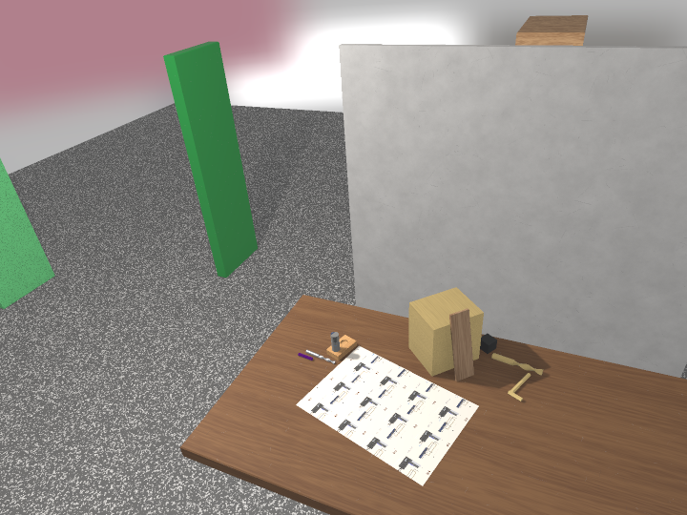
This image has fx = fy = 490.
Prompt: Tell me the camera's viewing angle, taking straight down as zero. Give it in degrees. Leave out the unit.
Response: 57

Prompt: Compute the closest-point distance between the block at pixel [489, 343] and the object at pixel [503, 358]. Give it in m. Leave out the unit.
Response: 0.01

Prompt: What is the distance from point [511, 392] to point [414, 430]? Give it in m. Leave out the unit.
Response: 0.22

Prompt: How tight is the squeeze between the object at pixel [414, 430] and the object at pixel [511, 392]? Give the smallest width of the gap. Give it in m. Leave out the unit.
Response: 0.07

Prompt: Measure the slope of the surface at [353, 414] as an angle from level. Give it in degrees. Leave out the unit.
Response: 0

